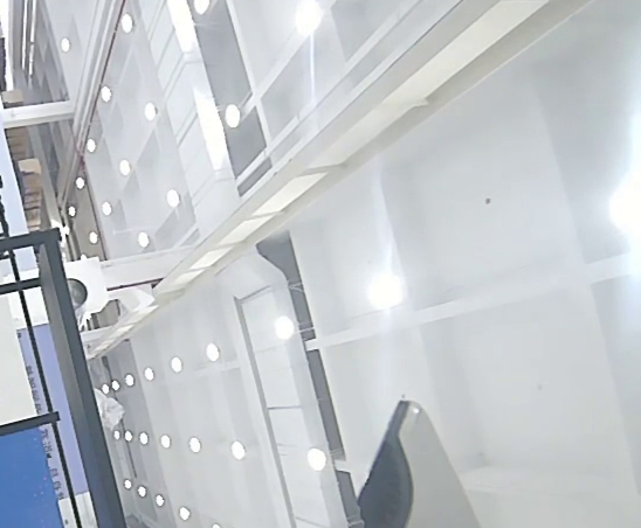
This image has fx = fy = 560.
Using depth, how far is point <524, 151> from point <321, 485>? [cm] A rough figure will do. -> The distance is about 322 centimetres.
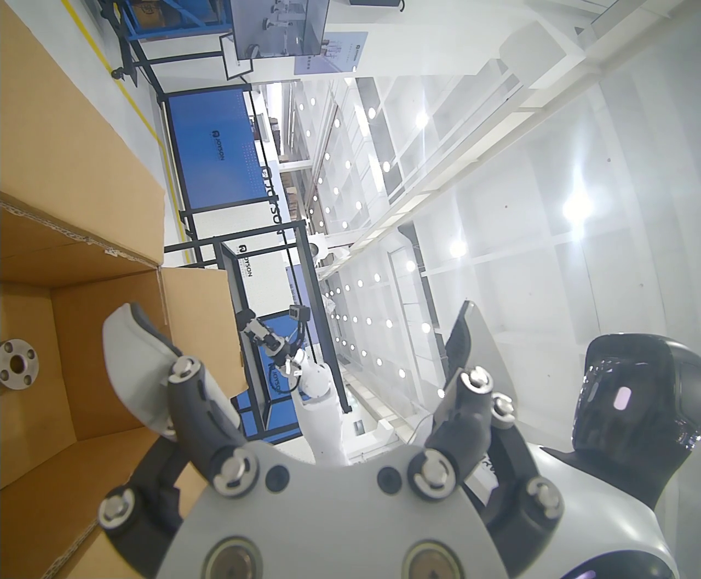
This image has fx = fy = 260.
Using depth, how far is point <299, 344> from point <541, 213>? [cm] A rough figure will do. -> The distance is about 429 centimetres.
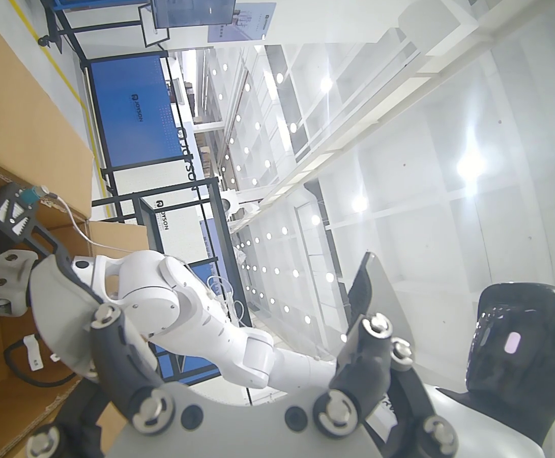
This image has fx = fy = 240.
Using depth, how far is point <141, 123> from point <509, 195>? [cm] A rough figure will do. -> The distance is about 478 centimetres.
